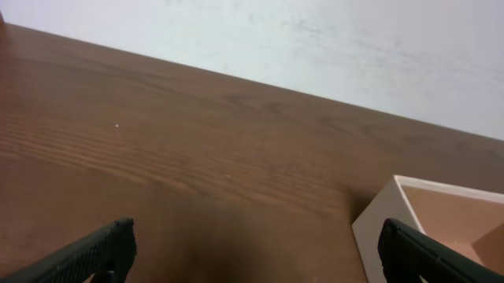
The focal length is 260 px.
**Question:** Question for the scene: gripper goes 9 cm ahead in its facing direction — is the box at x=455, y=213 still beyond it?
**Answer:** yes

**Question:** right of the claw: the box?
**Answer:** yes

